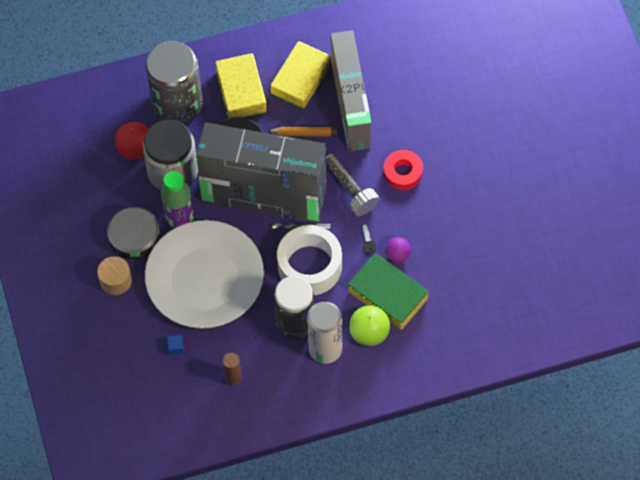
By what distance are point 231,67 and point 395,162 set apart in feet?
1.081

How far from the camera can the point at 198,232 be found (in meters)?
3.526

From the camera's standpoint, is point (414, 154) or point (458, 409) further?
point (458, 409)

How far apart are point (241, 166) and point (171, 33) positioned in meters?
1.396

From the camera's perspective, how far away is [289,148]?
11.222 feet

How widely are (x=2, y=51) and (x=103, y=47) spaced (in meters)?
0.225

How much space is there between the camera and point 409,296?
11.332 feet

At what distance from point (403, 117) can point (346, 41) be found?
0.164 m

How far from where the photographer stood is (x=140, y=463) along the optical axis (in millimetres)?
3367

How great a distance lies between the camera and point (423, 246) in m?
3.527

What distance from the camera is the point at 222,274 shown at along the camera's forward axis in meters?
3.505

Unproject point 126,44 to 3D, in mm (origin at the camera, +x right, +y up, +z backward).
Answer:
(-432, 436, -4745)

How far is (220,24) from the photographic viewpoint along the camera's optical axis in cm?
476.4

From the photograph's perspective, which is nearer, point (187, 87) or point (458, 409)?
point (187, 87)

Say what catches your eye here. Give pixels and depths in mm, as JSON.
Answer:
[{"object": "marker", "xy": [305, 131], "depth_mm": 3608}, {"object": "jar", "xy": [169, 152], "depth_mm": 3485}]

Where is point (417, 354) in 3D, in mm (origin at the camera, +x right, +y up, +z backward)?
(158, -185, -3442)

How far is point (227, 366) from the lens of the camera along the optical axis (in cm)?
335.5
